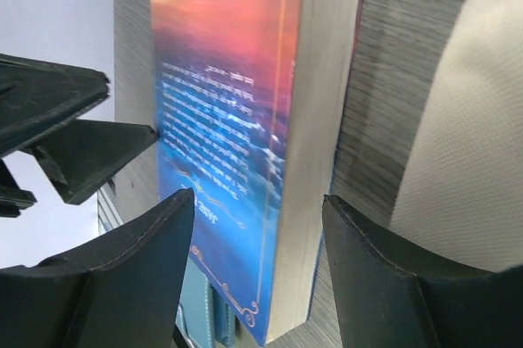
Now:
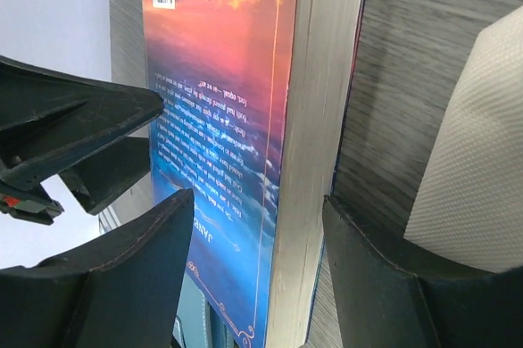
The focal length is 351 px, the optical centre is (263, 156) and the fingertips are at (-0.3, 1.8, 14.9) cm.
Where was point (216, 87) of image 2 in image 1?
[223, 71]
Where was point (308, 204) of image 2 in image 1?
[311, 180]
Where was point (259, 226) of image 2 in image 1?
[264, 201]
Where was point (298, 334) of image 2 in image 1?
[300, 310]
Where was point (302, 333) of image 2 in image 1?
[303, 309]
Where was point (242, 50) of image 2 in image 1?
[249, 32]
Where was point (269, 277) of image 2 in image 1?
[273, 251]
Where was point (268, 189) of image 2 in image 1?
[273, 163]
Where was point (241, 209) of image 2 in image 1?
[246, 186]
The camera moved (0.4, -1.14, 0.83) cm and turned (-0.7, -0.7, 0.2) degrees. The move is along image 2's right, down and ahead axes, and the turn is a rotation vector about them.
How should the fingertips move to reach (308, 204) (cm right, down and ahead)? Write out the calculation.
In image 1: (311, 180)
Lens distortion: small
Corrected for the turn = (311, 180) rotated by (0.7, 0.7, -0.2) degrees = (315, 176)
Parallax in y = 176 - 204 = -28 px
Pixels from centre = 176 - 156 = 20 px
Depth = (focal length · move down - pixels from centre · move ahead) / parallax = (351 · (-1.14) - 20 · 0.83) / (-28) = (-400.14 - 16.6) / (-28) = -416.74 / (-28) = 14.9 cm
Right of the camera = (x - centre x) · depth / focal length = (308 - 263) · 14.9 / 351 = 1.9 cm
Down from the camera = (y - centre y) · depth / focal length = (204 - 156) · 14.9 / 351 = 2.0 cm
Offset = (right, down, depth) - fingertips = (1.9, 2.0, 14.9) - (-0.3, 1.8, 14.9) = (2.2, 0.2, 0.0) cm
If I closed now, would that point be between the fingertips? maybe
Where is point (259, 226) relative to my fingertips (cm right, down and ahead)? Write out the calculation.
In image 1: (264, 201)
Lens distortion: small
Corrected for the turn = (264, 201) rotated by (0.7, 0.7, -0.2) degrees = (268, 197)
Parallax in y = 197 - 226 = -29 px
Pixels from centre = 197 - 156 = 41 px
Depth = (focal length · move down - pixels from centre · move ahead) / parallax = (351 · (-1.14) - 41 · 0.83) / (-29) = (-400.14 - 34.03) / (-29) = -434.17 / (-29) = 15.0 cm
Right of the camera = (x - centre x) · depth / focal length = (259 - 263) · 15.0 / 351 = -0.2 cm
Down from the camera = (y - centre y) · depth / focal length = (226 - 156) · 15.0 / 351 = 3.0 cm
Offset = (right, down, depth) - fingertips = (-0.2, 3.0, 15.0) - (-0.3, 1.8, 14.9) = (0.1, 1.2, 0.1) cm
If I closed now, would that point be between the fingertips? yes
